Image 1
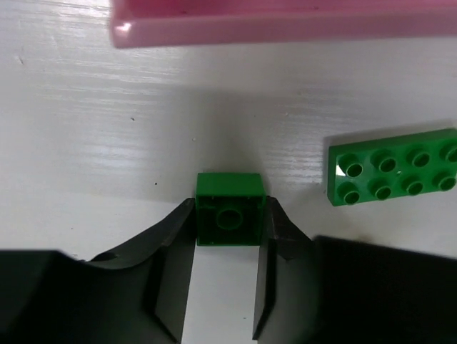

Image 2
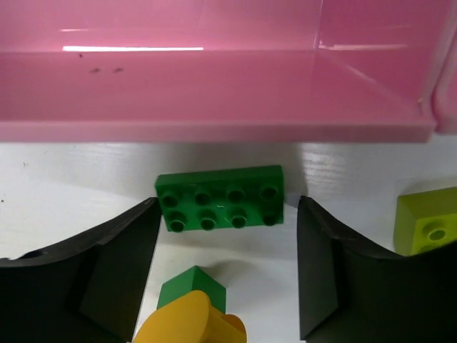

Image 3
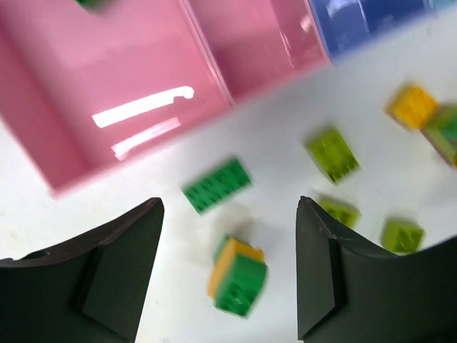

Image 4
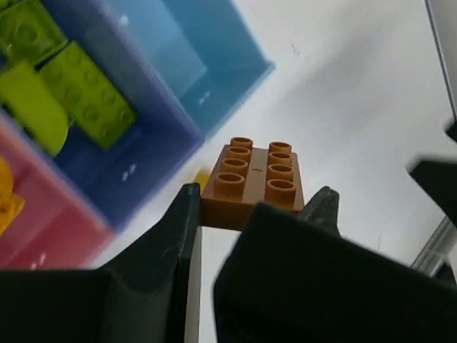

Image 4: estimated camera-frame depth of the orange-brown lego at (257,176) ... 15.4 cm
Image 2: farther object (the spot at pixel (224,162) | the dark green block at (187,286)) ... the dark green block at (187,286)
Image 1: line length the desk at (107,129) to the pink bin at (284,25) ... 9.1 cm
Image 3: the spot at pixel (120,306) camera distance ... 9.7 cm
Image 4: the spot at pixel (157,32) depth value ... 31.0 cm
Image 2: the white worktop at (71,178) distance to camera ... 14.7 cm
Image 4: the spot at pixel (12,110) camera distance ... 21.2 cm
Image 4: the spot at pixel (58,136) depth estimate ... 22.6 cm
